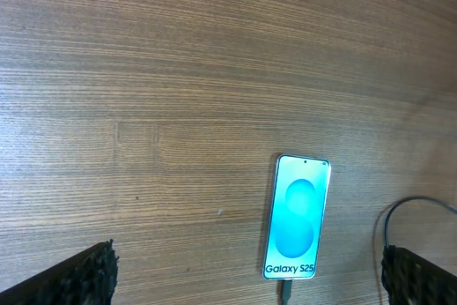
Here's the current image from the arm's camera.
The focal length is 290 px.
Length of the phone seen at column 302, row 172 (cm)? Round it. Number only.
15

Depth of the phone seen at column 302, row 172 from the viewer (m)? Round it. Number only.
0.34

